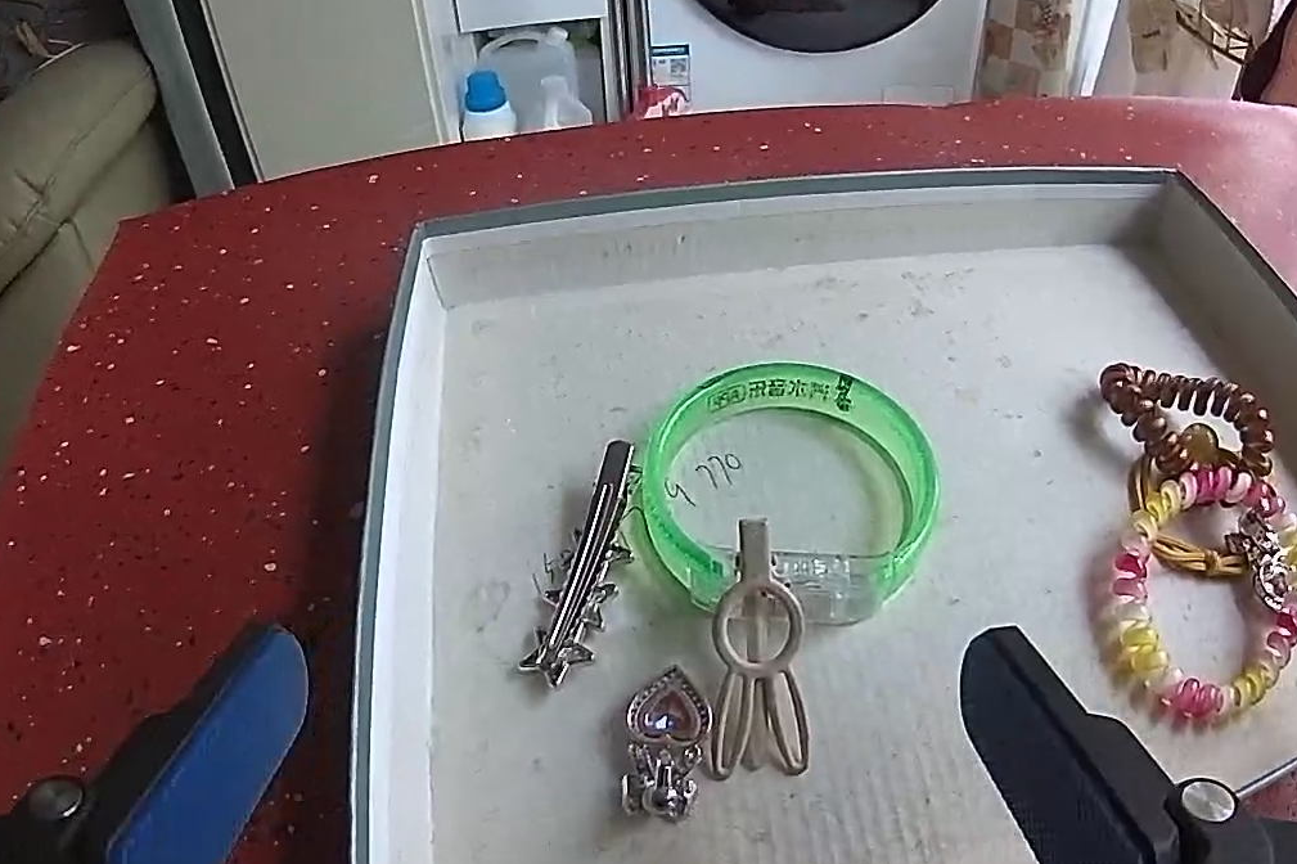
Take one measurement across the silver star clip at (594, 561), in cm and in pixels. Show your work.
Actual span ≈ 5.5 cm
Endpoints: (547, 684), (629, 473)
Apparent span = √((629 − 547)² + (684 − 473)²) = 226 px
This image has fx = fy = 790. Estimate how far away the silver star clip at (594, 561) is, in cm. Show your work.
Depth = focal length × actual span / apparent span = 790 × 5.5 / 226 = 19.2 cm
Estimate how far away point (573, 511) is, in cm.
20.5
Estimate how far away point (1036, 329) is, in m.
0.241
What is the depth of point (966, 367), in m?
0.231
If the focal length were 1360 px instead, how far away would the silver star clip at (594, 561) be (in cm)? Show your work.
Depth = focal length × actual span / apparent span = 1360 × 5.5 / 226 = 33.1 cm
